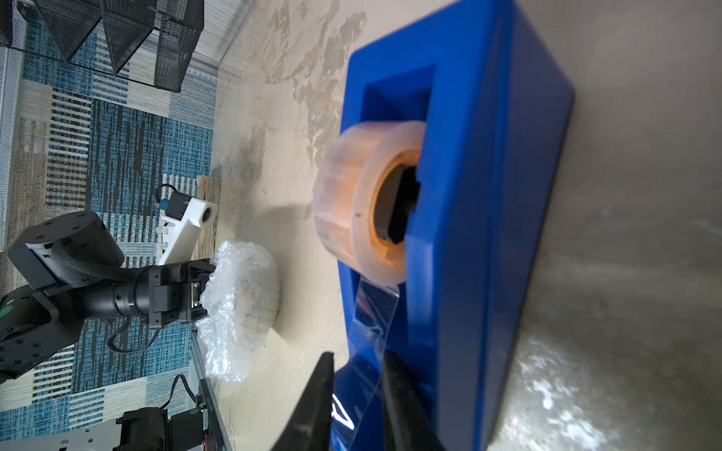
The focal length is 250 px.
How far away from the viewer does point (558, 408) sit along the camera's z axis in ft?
0.318

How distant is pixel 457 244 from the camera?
6.9cm

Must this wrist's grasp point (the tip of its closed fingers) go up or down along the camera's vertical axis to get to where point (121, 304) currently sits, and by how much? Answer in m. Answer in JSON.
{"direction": "down", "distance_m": 0.028}

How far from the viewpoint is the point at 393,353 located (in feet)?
0.299

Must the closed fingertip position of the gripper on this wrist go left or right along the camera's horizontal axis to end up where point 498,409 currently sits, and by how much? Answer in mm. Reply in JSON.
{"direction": "right", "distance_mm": 62}

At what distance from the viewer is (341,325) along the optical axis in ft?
0.668

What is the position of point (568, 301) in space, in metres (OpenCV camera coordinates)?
(0.081, 0.028, 0.097)

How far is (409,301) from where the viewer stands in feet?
0.251

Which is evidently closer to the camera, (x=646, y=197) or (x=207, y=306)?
(x=646, y=197)

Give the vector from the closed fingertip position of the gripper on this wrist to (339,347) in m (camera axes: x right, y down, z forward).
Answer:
(-0.014, 0.042, 0.109)

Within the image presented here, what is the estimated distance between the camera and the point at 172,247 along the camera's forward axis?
0.948ft

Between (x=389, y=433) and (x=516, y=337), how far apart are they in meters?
0.068

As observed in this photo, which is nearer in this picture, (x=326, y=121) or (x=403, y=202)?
(x=403, y=202)

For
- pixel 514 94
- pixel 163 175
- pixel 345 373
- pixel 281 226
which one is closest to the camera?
pixel 514 94

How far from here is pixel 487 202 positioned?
0.071 meters

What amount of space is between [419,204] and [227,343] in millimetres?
223

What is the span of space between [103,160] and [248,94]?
18.68 inches

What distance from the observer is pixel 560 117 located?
0.295ft

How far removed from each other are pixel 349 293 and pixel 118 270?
0.290m

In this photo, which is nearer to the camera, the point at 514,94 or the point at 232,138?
the point at 514,94

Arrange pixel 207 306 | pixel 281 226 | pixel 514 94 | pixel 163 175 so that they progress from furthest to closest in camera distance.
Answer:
1. pixel 163 175
2. pixel 281 226
3. pixel 207 306
4. pixel 514 94

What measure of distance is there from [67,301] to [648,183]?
0.438m

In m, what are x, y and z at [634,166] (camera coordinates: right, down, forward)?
(0.093, -0.018, 0.085)

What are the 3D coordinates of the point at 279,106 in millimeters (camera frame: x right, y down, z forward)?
(-101, -142, 329)

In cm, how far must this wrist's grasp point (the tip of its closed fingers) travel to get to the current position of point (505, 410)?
7.1

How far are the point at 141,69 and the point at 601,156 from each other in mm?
919

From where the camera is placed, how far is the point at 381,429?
9.2cm
